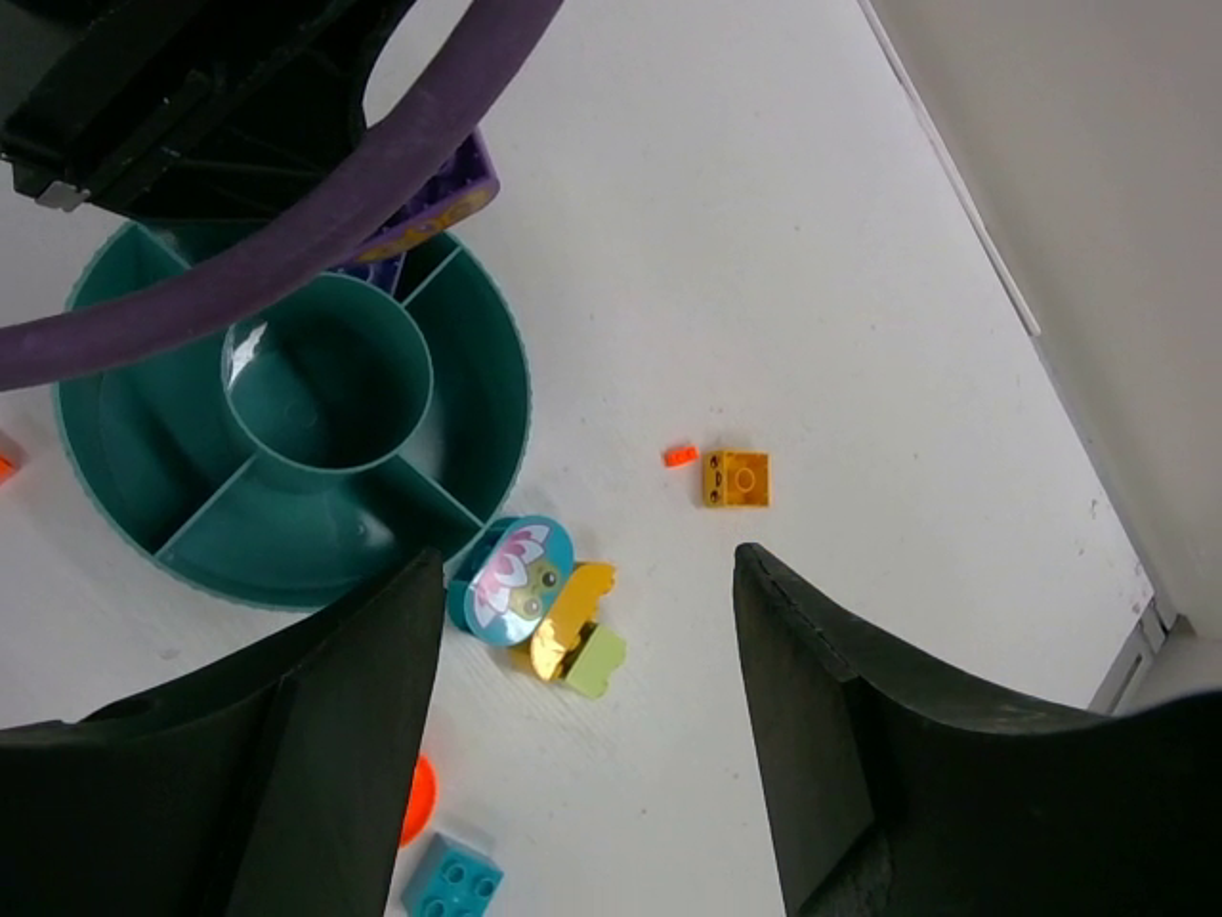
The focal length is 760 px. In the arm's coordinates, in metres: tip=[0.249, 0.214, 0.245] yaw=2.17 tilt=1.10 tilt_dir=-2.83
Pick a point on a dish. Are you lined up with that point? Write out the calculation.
Dish: at (506, 413)
Where the gripper would land if lowered straight down: (370, 574)
Error right in the image: about 0.035 m
Error up in the image: about 0.061 m
Image right, in the arm's axes = (cos(yaw), sin(yaw)) = (cos(2.17), sin(2.17)) = (-0.564, 0.826)
Image up, in the arm's axes = (-sin(yaw), cos(yaw)) = (-0.826, -0.564)
Move = error right * image right + error up * image up = 0.035 * (-0.564, 0.826) + 0.061 * (-0.826, -0.564) = (-0.070, -0.005) m
New position = tip + move = (0.249, 0.214) + (-0.070, -0.005) = (0.179, 0.209) m
Length of the move = sqrt((-0.070)^2 + (-0.005)^2) = 0.070 m
Lined up (within 0.02 m)? 0.070 >= 0.02, so no
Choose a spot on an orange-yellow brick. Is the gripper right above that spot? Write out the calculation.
Orange-yellow brick: at (736, 480)
Where the gripper would land if lowered straight down: (370, 574)
Error right in the image: about 0.189 m
Error up in the image: about 0.049 m
Image right, in the arm's axes = (cos(yaw), sin(yaw)) = (cos(2.17), sin(2.17)) = (-0.564, 0.826)
Image up, in the arm's axes = (-sin(yaw), cos(yaw)) = (-0.826, -0.564)
Move = error right * image right + error up * image up = 0.189 * (-0.564, 0.826) + 0.049 * (-0.826, -0.564) = (-0.147, 0.128) m
New position = tip + move = (0.249, 0.214) + (-0.147, 0.128) = (0.102, 0.342) m
Length of the move = sqrt((-0.147)^2 + 0.128^2) = 0.195 m
Lined up (within 0.02 m)? 0.195 >= 0.02, so no
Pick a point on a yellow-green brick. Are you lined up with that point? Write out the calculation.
Yellow-green brick: at (596, 663)
Where the gripper would land if lowered straight down: (370, 574)
Error right in the image: about 0.099 m
Error up in the image: about -0.043 m
Image right, in the arm's axes = (cos(yaw), sin(yaw)) = (cos(2.17), sin(2.17)) = (-0.564, 0.826)
Image up, in the arm's axes = (-sin(yaw), cos(yaw)) = (-0.826, -0.564)
Move = error right * image right + error up * image up = 0.099 * (-0.564, 0.826) + (-0.043) * (-0.826, -0.564) = (-0.020, 0.106) m
New position = tip + move = (0.249, 0.214) + (-0.020, 0.106) = (0.229, 0.320) m
Length of the move = sqrt((-0.020)^2 + 0.106^2) = 0.108 m
Lined up (within 0.02 m)? 0.108 >= 0.02, so no
